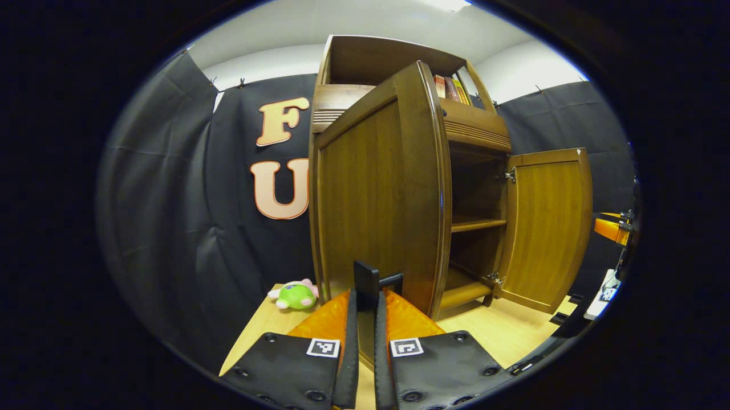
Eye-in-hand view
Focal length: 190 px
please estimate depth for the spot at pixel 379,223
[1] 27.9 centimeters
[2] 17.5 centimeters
2

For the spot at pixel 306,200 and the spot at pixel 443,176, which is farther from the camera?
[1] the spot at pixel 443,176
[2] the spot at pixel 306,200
2

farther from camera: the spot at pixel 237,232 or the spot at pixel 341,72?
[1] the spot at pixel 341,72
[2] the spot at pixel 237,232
2

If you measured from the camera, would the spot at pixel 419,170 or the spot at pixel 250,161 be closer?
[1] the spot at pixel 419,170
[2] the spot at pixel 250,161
1

